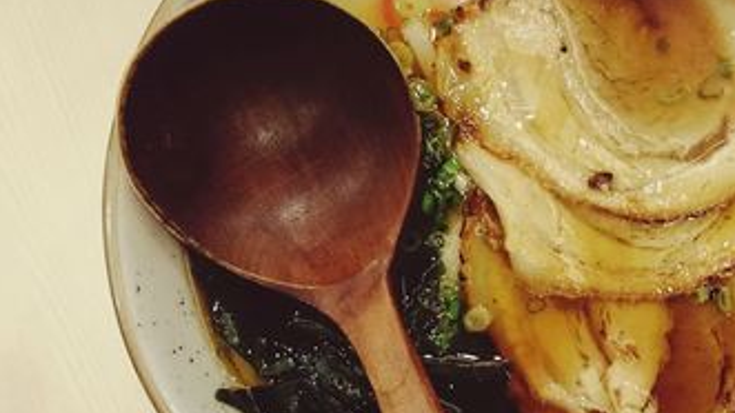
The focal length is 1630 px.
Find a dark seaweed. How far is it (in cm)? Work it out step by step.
Location: (334, 378)
Opposite edges: (240, 409), (458, 316)
Apparent span = √((458 − 240)² + (409 − 316)²) = 237 px
Actual span ≈ 5.9 cm
Distance from the camera = focal length × actual span / apparent span = 1630 × 5.9 / 237 = 40.6 cm
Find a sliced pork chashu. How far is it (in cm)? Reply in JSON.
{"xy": [585, 101], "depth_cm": 40.9}
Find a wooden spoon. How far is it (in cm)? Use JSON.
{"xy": [296, 183], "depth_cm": 39.3}
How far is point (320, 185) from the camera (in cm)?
39.4
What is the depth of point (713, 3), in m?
0.41
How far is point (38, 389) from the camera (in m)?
0.41
